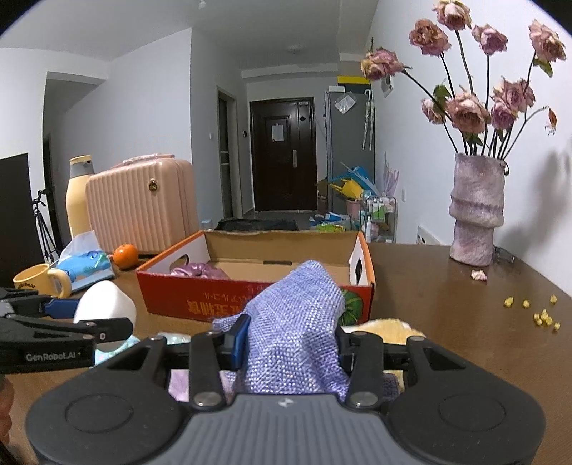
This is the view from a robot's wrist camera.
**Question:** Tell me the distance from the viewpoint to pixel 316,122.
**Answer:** 432.1 cm

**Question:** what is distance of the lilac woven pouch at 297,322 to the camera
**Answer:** 10.9 cm

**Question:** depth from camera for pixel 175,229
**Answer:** 58.7 cm

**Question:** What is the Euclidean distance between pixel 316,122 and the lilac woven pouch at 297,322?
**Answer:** 491.0 cm

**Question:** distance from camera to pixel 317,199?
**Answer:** 478.9 cm

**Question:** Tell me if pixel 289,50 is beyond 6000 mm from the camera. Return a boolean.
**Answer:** false

